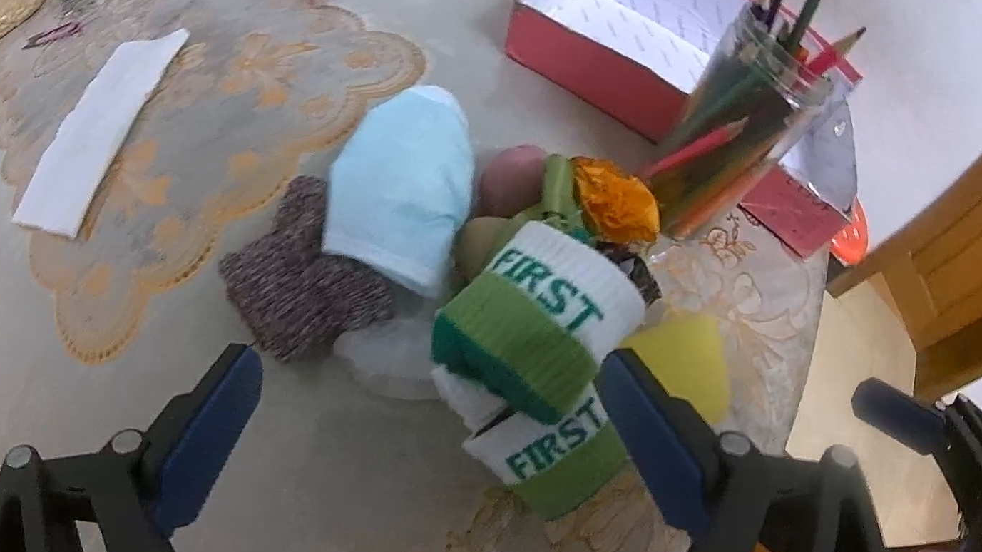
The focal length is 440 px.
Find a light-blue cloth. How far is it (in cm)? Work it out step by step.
Pixel: (401, 182)
Edge pixels: (336, 159), (471, 205)
Apparent span = √((471 − 336)² + (205 − 159)²) = 143 px
Real span ≈ 6.2 cm
Distance from the camera = focal length × real span / apparent span = 440 × 6.2 / 143 = 19.1 cm
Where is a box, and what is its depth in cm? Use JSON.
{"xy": [622, 25], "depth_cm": 33.0}
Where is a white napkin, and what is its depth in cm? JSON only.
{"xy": [55, 202], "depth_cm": 21.5}
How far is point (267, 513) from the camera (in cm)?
15.3
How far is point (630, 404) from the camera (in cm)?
8.9
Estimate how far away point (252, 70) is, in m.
0.278
